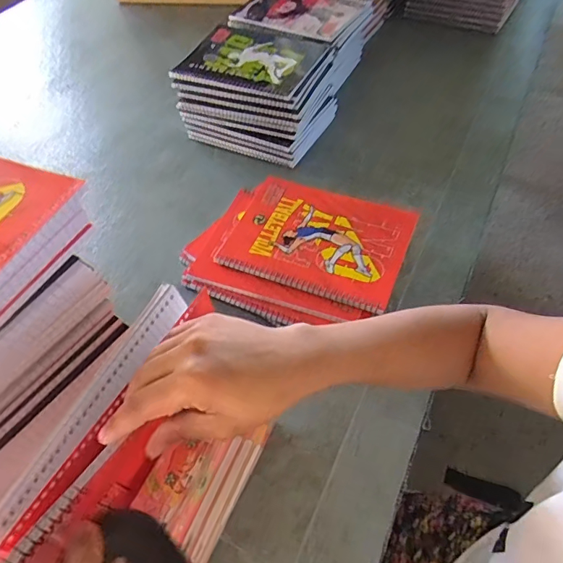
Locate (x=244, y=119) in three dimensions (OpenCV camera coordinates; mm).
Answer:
(-54, -236, 659)

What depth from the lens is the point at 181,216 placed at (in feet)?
2.245

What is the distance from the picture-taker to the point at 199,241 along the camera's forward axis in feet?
1.852

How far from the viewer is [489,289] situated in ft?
6.498

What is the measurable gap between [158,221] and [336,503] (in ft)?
1.507

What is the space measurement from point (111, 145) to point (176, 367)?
2.056 ft

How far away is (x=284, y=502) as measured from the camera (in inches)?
16.48

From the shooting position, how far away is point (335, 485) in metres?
0.425

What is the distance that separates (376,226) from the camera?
0.532 meters

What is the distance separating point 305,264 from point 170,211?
0.932 ft

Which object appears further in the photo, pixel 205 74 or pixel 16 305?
pixel 205 74

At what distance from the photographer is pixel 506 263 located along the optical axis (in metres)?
1.885

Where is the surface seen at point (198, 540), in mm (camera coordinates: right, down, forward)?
(-70, 218, 381)

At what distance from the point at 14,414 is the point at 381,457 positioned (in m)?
0.318

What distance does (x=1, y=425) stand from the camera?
313 mm

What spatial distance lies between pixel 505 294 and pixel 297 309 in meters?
1.798

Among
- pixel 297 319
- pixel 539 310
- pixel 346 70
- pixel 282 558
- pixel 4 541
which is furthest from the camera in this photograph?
pixel 539 310

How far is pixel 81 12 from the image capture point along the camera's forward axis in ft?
3.960

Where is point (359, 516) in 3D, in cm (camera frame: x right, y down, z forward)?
(7.1, 21.4, 41.1)

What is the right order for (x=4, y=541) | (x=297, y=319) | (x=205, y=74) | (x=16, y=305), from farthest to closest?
(x=205, y=74)
(x=297, y=319)
(x=16, y=305)
(x=4, y=541)

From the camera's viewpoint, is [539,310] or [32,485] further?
[539,310]

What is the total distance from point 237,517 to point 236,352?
224 millimetres

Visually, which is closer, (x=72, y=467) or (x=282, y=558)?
(x=72, y=467)
